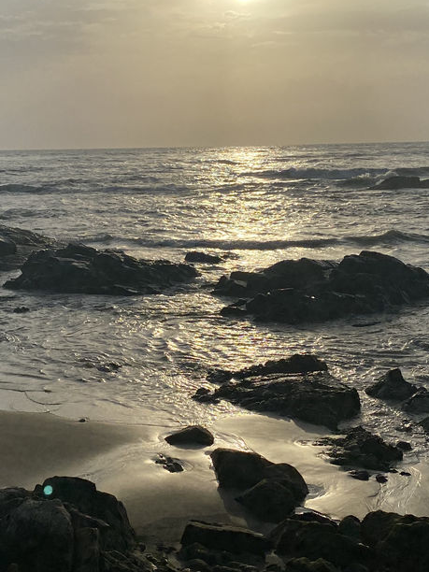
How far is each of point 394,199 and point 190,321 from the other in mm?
44157

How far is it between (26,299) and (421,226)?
89.6 ft

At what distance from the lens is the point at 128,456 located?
40.2 ft

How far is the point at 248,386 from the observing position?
15.9m

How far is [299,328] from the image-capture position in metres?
21.8

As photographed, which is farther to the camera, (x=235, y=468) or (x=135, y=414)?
(x=135, y=414)

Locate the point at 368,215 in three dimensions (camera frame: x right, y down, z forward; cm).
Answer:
(1046, -488, 5235)

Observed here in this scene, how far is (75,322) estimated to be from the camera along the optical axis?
21.8 metres

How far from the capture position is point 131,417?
46.6ft

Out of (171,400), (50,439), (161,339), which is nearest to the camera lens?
(50,439)

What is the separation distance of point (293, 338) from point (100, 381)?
6.39 meters

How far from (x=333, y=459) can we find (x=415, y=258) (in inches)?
902

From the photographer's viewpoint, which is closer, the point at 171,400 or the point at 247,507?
the point at 247,507

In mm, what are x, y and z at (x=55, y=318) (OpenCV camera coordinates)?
(-4782, 965, 22339)

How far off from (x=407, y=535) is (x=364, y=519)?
1.04 m

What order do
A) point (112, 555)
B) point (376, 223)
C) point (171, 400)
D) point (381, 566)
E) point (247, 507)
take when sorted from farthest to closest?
point (376, 223), point (171, 400), point (247, 507), point (381, 566), point (112, 555)

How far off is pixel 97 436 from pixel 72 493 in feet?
14.3

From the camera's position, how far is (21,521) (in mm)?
6577

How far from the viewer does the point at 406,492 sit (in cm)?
1146

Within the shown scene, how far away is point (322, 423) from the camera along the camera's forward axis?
14133mm

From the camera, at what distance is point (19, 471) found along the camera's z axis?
1134cm

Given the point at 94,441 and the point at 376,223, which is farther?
the point at 376,223

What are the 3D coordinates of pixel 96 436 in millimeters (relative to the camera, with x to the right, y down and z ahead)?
(-2049, 2585, 13033)
